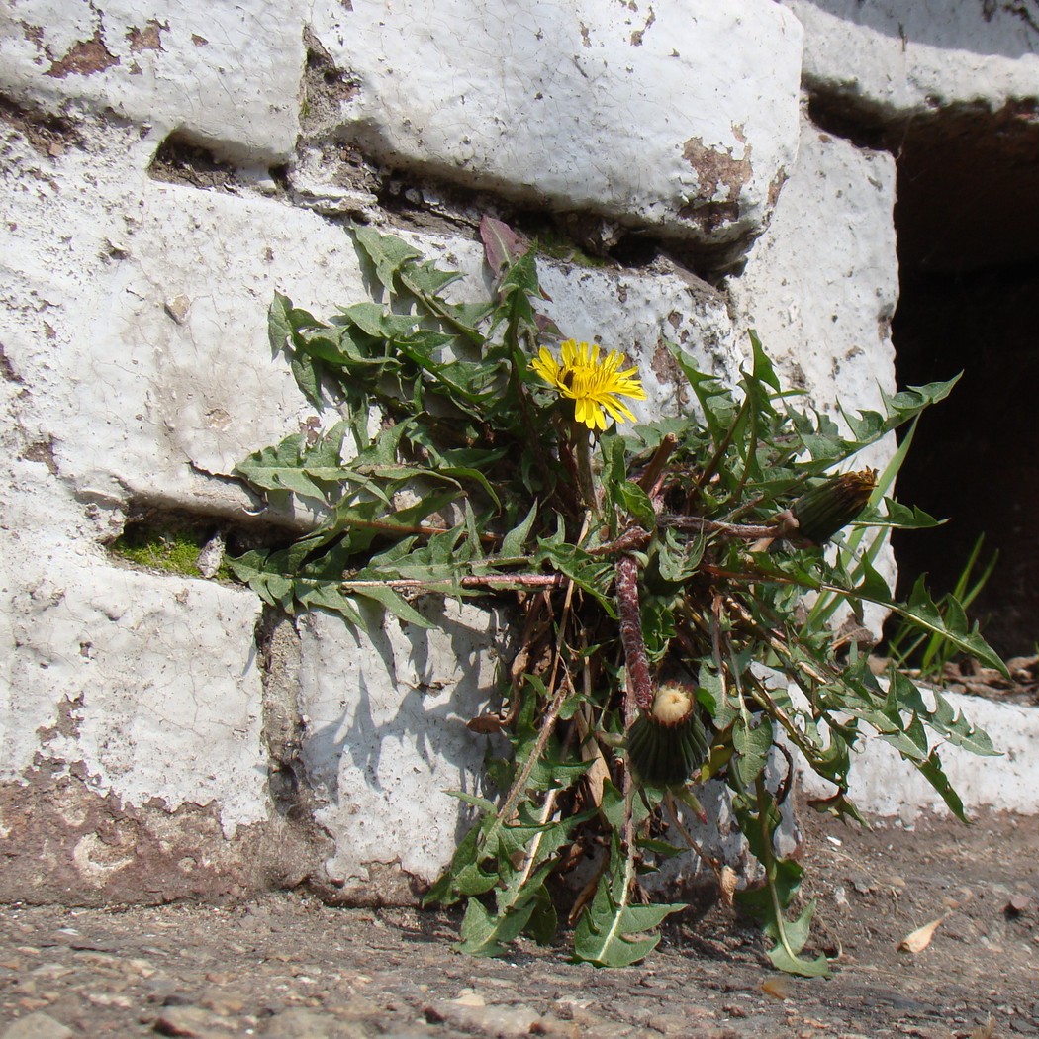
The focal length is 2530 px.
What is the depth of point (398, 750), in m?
0.595
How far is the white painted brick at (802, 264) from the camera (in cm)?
72.9
